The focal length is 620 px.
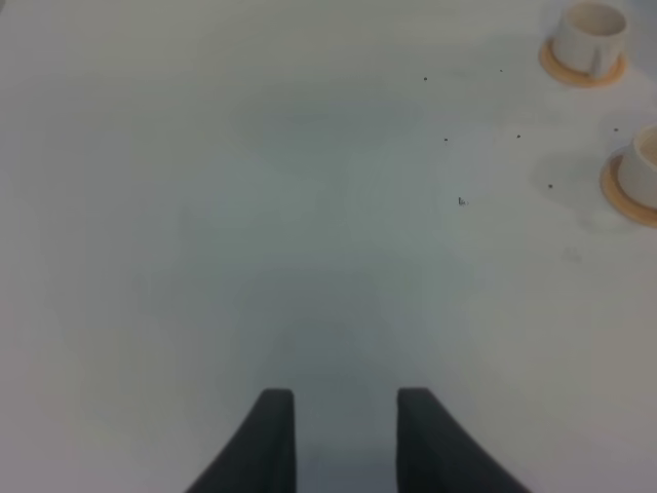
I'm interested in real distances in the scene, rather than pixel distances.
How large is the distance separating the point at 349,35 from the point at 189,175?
175 millimetres

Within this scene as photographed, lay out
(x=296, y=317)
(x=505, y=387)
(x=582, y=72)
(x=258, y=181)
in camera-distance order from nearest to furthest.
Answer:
(x=505, y=387)
(x=296, y=317)
(x=258, y=181)
(x=582, y=72)

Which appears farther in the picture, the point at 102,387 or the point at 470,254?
the point at 470,254

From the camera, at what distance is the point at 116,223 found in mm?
396

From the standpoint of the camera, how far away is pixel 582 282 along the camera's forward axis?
35.0cm

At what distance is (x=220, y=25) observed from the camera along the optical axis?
19.88 inches

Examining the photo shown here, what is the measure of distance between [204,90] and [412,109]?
0.15 metres

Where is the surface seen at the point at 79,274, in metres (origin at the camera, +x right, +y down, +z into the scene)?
(-0.148, 0.019, 0.376)

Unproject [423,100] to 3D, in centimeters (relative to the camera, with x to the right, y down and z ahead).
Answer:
(6.8, -10.1, 44.1)

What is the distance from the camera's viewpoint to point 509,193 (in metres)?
0.39

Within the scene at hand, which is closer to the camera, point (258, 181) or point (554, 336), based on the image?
point (554, 336)

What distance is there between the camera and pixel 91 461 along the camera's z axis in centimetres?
31.1

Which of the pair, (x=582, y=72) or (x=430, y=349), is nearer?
(x=430, y=349)

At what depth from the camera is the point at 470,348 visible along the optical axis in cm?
33.2

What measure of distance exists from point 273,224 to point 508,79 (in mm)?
204

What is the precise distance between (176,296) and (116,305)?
0.112ft

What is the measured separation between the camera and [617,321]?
336mm

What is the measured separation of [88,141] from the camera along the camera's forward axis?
0.44 meters

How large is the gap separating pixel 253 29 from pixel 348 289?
25.3 cm

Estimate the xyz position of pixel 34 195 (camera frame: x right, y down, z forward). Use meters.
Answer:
(-0.193, -0.031, 0.415)

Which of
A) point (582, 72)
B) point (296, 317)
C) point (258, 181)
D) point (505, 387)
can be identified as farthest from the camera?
point (582, 72)

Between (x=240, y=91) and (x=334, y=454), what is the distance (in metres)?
0.27

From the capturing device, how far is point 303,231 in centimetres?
38.2
